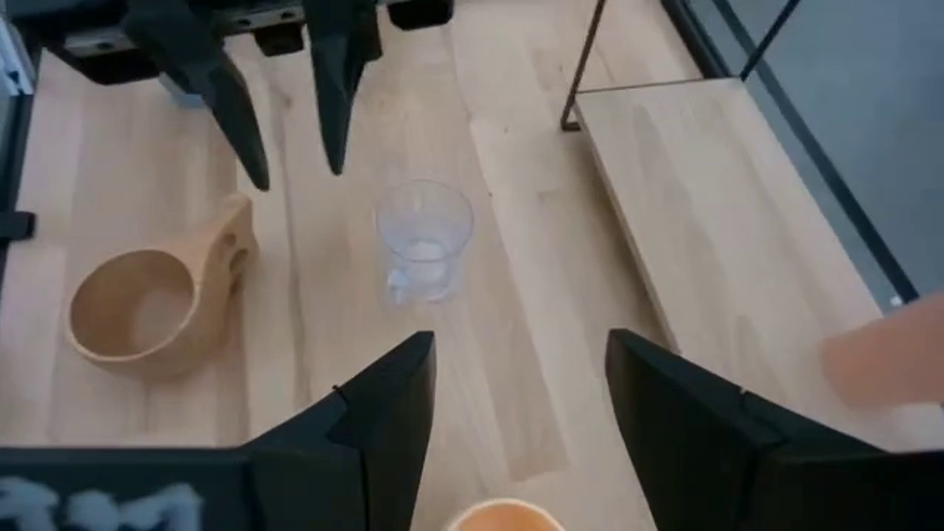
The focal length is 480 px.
What is the position of the cup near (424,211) relative to the gripper's fingertip point, as x, y, z in centimeters with camera axes x right, y down, z forward?
[-5.8, -7.1, 34.3]
